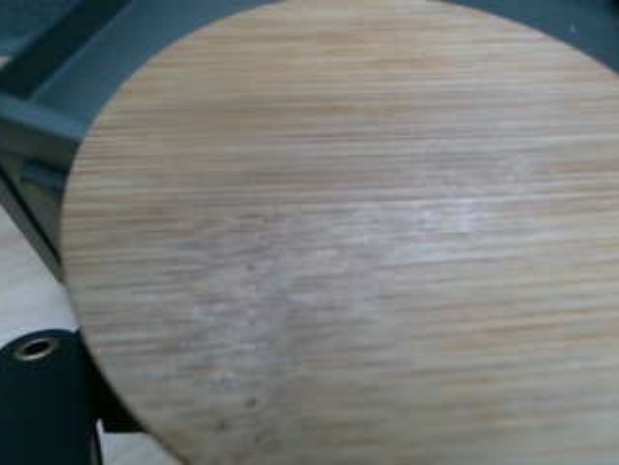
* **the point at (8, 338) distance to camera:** 225 mm.
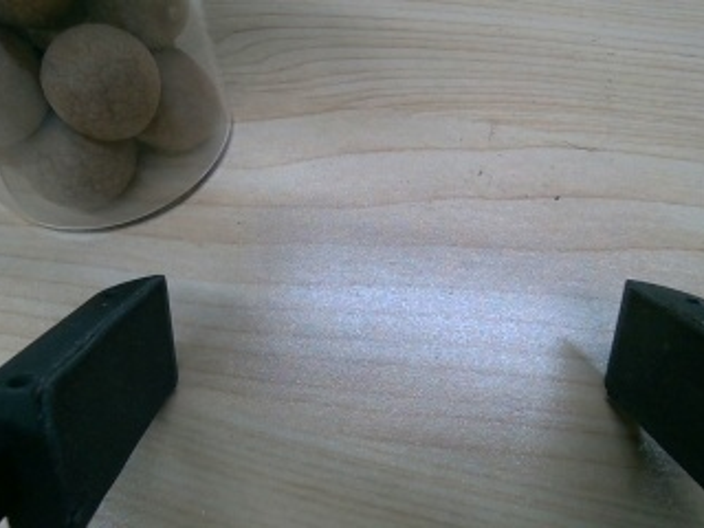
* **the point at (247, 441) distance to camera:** 114 mm.
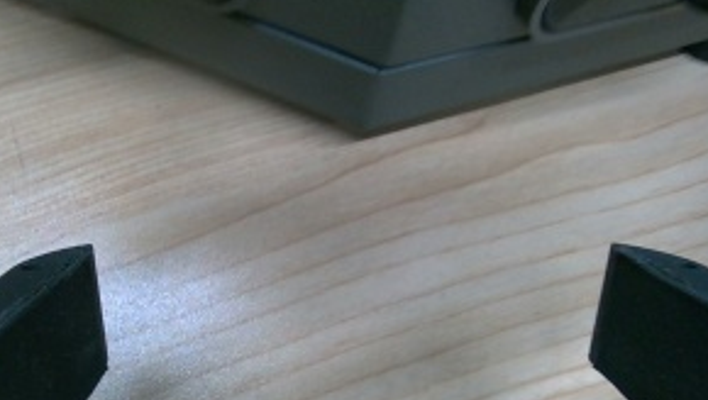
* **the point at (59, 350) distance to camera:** 76 mm.
